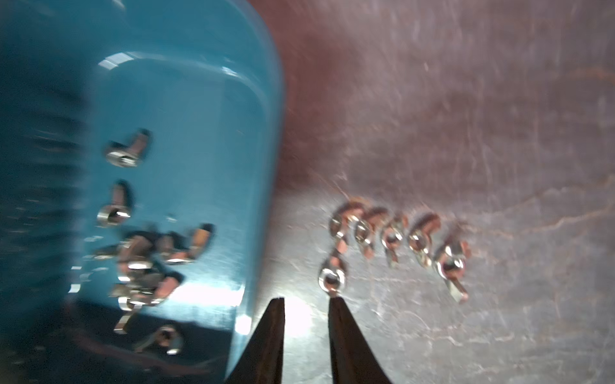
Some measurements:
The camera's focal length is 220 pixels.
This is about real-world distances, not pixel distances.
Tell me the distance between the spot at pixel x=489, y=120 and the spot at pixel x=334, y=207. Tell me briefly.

12.1 centimeters

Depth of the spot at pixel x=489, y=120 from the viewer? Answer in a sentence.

It's roughly 15.3 centimeters from the lens.

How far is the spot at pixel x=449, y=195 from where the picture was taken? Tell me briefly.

15.9 centimeters or so.

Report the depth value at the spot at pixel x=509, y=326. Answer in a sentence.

It's 16.6 centimeters away.

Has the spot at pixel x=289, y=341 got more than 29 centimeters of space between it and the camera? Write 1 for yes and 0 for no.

0

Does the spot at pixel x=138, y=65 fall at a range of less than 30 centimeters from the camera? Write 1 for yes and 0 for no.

1

